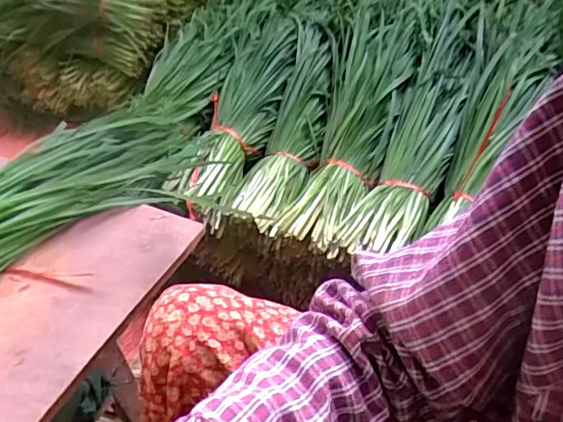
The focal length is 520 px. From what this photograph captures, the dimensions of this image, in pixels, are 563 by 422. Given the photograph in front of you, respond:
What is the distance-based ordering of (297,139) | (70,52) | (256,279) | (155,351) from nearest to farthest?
(155,351) → (297,139) → (256,279) → (70,52)

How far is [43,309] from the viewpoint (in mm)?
547

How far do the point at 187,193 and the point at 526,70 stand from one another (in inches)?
20.67

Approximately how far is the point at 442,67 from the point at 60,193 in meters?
0.58

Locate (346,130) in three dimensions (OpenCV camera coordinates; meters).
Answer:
(0.097, -0.120, 0.777)

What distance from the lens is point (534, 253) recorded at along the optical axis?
23.5 cm

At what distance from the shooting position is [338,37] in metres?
0.86

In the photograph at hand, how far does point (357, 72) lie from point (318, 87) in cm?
8.2

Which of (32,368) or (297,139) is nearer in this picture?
(32,368)

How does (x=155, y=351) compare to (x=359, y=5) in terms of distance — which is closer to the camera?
(x=155, y=351)

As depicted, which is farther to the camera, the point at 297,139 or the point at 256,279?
the point at 256,279

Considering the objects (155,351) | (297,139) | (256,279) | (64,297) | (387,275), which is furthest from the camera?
(256,279)

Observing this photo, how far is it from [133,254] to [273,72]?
1.392 feet

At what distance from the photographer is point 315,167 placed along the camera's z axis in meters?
0.81

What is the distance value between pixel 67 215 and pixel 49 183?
0.06 meters

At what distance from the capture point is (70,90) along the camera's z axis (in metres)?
1.55

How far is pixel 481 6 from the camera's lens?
846mm

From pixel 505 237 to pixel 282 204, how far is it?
55.8 cm

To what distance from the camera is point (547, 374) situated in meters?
0.23

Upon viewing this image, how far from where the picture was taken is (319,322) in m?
0.32

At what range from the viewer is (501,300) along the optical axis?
23.8cm

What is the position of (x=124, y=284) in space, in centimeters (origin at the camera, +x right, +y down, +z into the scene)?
(-17.2, 8.0, 56.8)

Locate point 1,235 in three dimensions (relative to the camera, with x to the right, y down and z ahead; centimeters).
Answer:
(-32.3, 2.8, 60.0)
